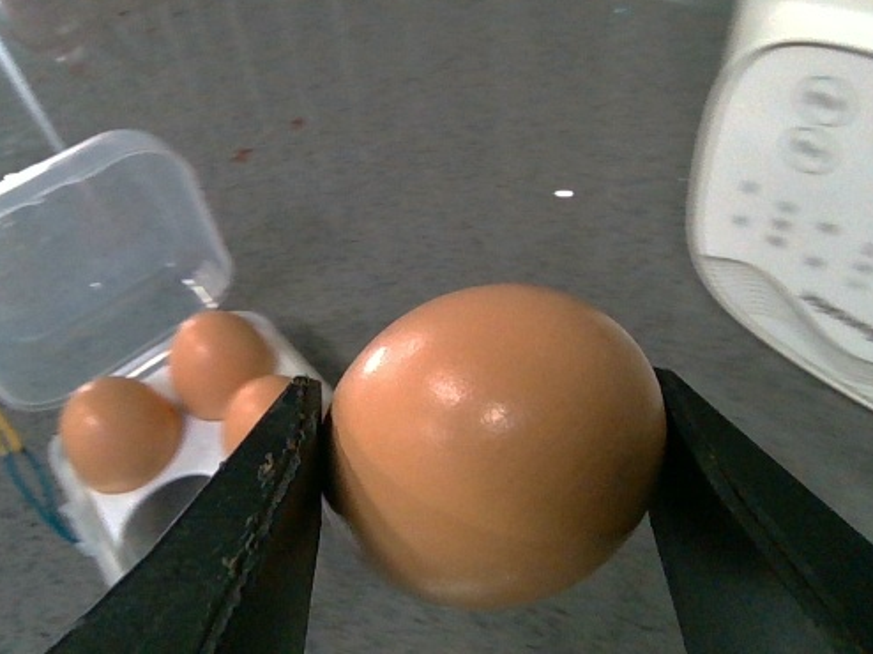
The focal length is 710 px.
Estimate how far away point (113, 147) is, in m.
0.251
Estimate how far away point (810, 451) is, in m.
0.272
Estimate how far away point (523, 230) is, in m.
0.394
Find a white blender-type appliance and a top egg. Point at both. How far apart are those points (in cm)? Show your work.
White blender-type appliance: at (829, 221), depth ≈ 23.4 cm
Top egg: at (218, 352), depth ≈ 28.3 cm
Difference in the image plane ≈ 22.4 cm
Depth difference = 28.3 − 23.4 = 4.9 cm
Straight-line distance = √(difference in the image plane² + depth difference²) = √(22.4² + 4.9²) = 22.9 cm
